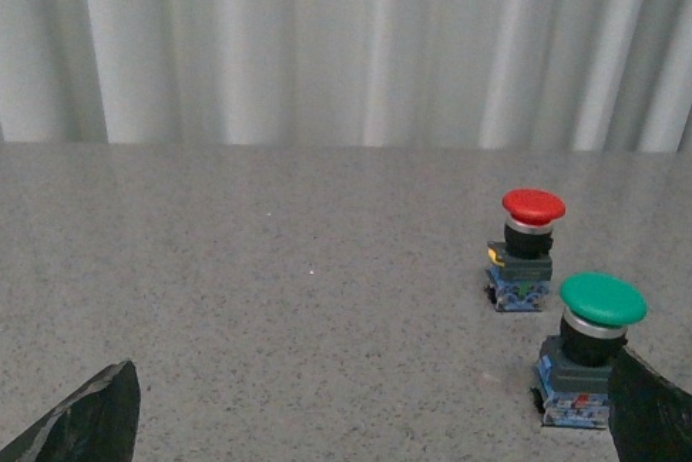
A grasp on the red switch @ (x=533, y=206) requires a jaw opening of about 0.037 metres.
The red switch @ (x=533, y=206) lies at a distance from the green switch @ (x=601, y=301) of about 0.102 metres.
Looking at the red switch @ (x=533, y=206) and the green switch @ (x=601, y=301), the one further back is the red switch.
